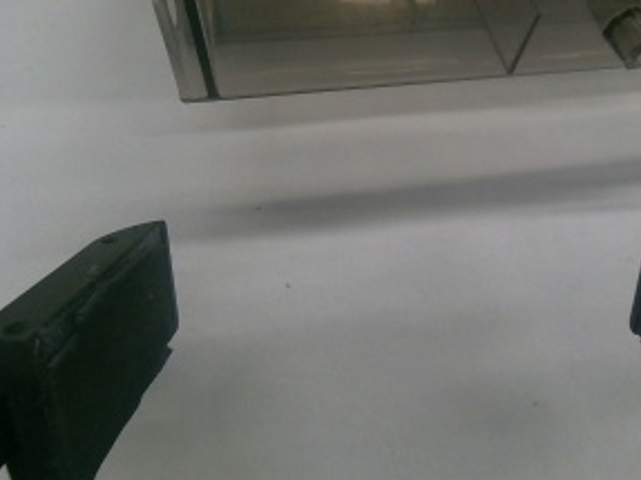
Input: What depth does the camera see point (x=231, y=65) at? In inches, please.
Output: Estimated at 4.1 in.
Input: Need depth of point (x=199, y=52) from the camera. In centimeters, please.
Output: About 9.9 cm.
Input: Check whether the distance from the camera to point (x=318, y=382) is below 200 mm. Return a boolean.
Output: True
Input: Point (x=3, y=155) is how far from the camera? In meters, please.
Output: Maybe 0.146 m.
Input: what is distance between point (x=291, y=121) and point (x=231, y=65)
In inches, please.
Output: I get 2.1 in.
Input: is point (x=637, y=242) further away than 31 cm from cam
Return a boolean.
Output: False
